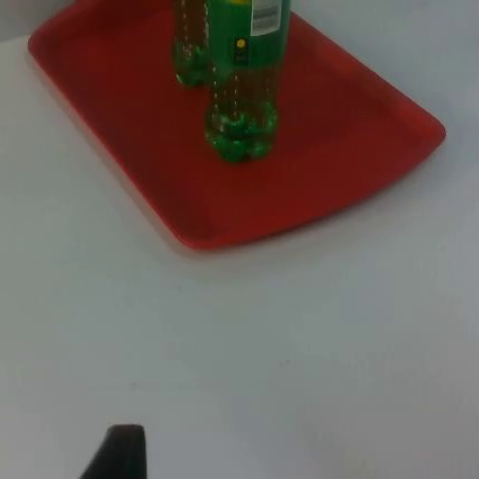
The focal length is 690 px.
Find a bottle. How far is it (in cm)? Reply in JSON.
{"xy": [247, 28], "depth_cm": 48.6}
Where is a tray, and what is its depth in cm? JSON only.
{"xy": [353, 135], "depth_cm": 60.1}
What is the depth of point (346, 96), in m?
0.637
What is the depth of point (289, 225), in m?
0.521
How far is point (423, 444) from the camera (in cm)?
42.0
